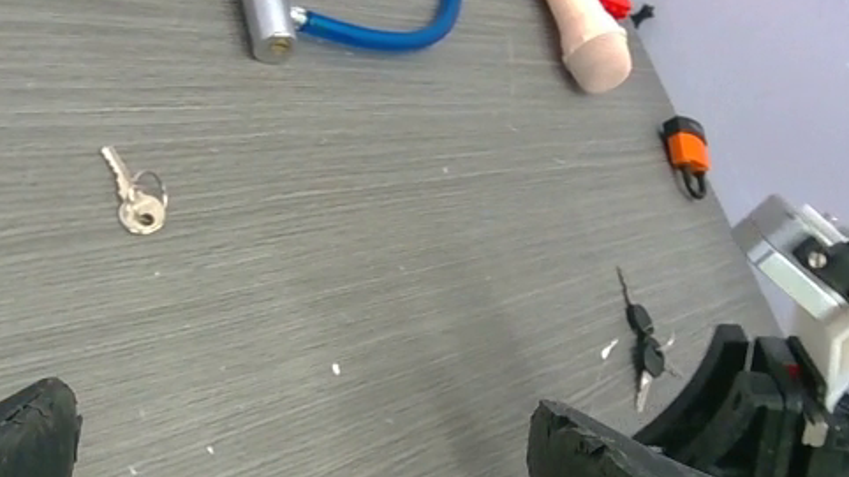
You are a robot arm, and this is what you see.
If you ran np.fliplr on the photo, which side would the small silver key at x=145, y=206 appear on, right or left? right
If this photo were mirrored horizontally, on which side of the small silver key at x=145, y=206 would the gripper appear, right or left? left
